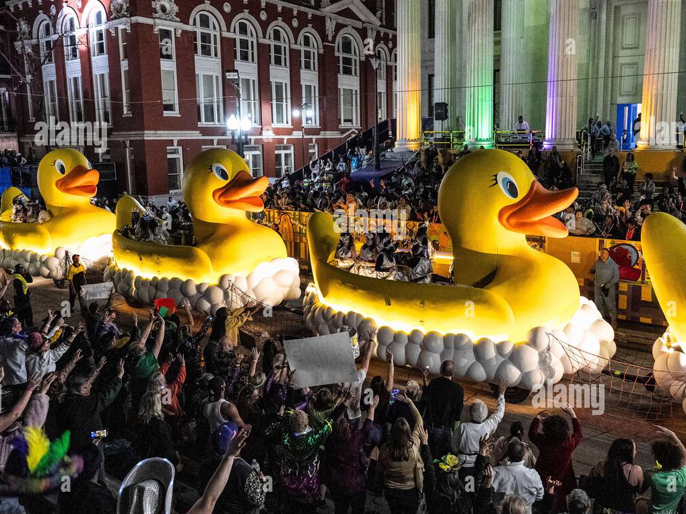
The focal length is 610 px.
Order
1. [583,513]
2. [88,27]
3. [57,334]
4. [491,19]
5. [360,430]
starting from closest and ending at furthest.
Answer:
[583,513] < [360,430] < [57,334] < [491,19] < [88,27]

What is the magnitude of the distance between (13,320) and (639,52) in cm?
2471

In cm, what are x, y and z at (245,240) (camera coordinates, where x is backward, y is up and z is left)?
(-1097, 30, 175)

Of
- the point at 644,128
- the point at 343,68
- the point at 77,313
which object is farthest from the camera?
the point at 343,68

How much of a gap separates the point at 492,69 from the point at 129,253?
1599cm

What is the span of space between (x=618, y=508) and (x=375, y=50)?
3752 cm

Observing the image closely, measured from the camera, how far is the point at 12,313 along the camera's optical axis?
8.41 m

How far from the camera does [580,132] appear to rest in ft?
73.9

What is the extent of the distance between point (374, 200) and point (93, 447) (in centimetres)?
1334

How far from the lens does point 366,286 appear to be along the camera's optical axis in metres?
8.60

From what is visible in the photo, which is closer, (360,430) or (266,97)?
(360,430)

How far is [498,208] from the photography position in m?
7.76

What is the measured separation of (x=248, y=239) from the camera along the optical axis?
1101 centimetres

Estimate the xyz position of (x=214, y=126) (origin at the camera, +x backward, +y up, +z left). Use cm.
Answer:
(-3034, 650, 636)

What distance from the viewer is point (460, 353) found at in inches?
304

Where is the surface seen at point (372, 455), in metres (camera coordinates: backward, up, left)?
(-5.63, -1.84, -0.28)

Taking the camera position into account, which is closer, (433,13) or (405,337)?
(405,337)

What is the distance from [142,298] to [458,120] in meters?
19.0

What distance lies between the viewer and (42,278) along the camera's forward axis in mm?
15852

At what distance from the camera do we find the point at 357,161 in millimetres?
27098

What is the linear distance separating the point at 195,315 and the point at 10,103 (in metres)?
31.4

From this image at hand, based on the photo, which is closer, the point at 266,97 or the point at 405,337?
the point at 405,337

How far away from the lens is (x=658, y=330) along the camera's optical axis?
10.2m
